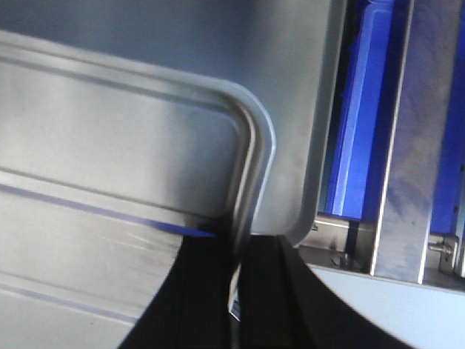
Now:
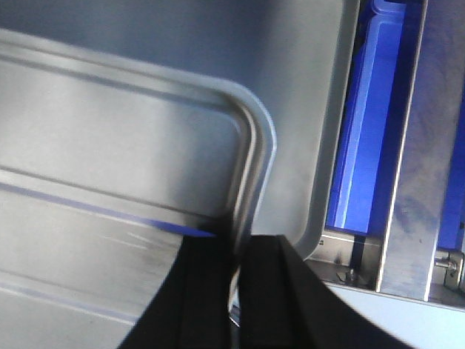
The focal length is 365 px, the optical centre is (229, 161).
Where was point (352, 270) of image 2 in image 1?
[346, 254]
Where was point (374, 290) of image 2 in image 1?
[368, 273]
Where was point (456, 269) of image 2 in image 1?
[450, 253]
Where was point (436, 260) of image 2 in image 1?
[430, 244]
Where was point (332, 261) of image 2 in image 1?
[327, 247]
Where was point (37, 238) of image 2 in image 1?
[39, 233]
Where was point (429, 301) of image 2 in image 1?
[424, 283]
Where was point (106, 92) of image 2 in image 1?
[103, 89]
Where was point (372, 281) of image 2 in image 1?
[366, 265]
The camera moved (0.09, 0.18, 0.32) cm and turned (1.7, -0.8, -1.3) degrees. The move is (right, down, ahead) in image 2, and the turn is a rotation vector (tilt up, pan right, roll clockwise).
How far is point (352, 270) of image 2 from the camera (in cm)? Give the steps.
In image 1: (346, 254)
Lens distortion: small
With the camera's turn undone = (346, 254) rotated by (-1.7, 0.8, 1.3) degrees = (350, 269)
Disparity in x = 350 - 352 = -2 px, too small to triangulate
Estimated depth ~ 28.6 cm
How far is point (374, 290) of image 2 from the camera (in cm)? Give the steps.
In image 1: (368, 273)
Lens distortion: small
With the camera's turn undone = (368, 273) rotated by (-1.7, 0.8, 1.3) degrees = (373, 289)
Disparity in x = 373 - 374 = -1 px, too small to triangulate
Estimated depth ~ 25.3 cm
